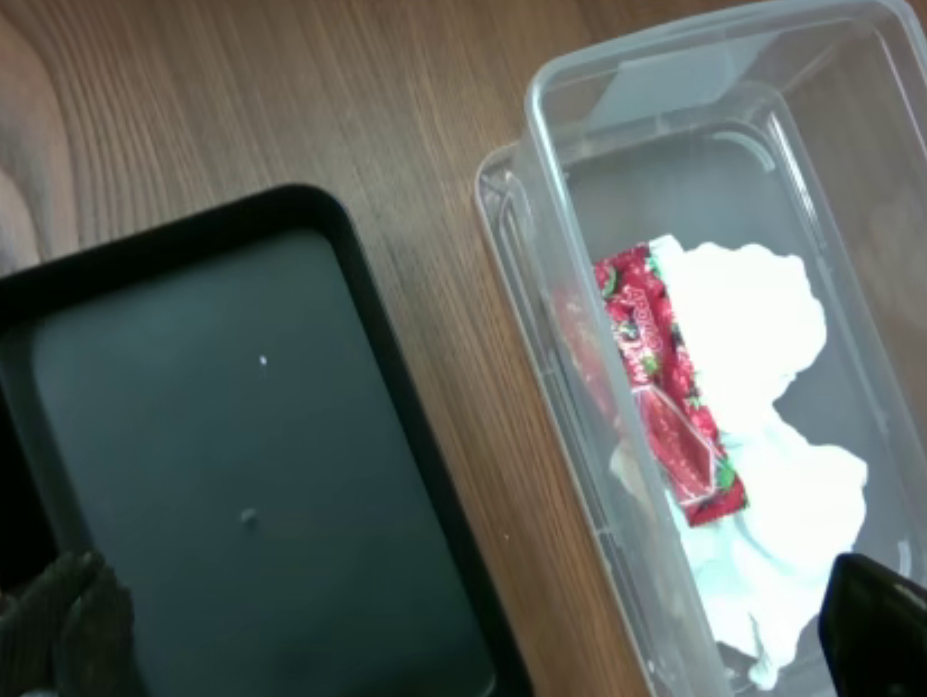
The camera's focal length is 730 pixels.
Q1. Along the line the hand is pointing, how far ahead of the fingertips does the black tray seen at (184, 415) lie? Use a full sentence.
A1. Along where the gripper points, the separation between its tips and the black tray seen at (184, 415) is 22.4 cm.

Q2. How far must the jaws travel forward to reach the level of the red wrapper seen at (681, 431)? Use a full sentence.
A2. Projected onto the approach axis, the distance from the fingertips to the red wrapper seen at (681, 431) comes to 21.9 cm.

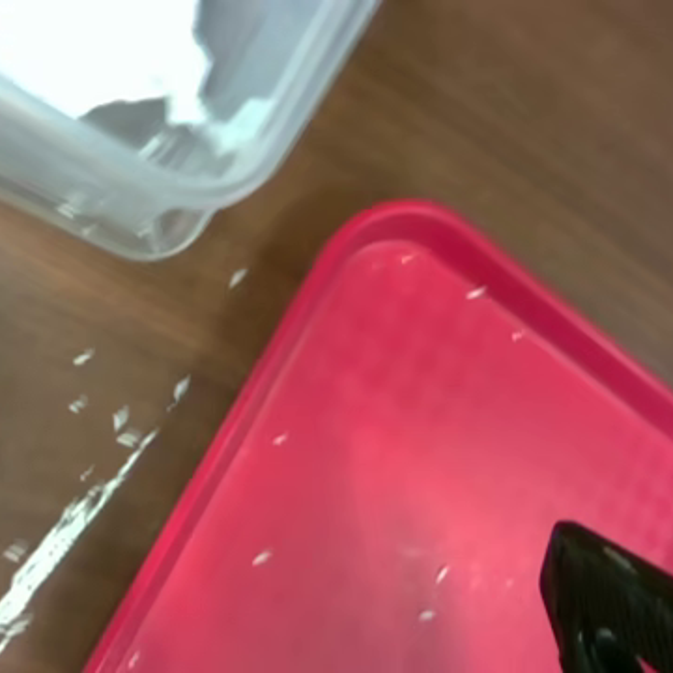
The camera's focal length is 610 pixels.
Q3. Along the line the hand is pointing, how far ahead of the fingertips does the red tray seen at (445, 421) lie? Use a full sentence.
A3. Along where the gripper points, the separation between its tips and the red tray seen at (445, 421) is 15.3 cm.

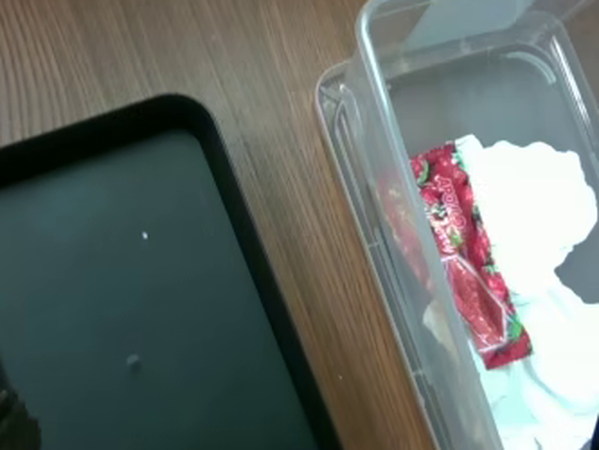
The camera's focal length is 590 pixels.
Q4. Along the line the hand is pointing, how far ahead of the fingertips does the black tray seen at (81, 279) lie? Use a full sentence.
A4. Along where the gripper points, the separation between its tips and the black tray seen at (81, 279) is 22.4 cm.

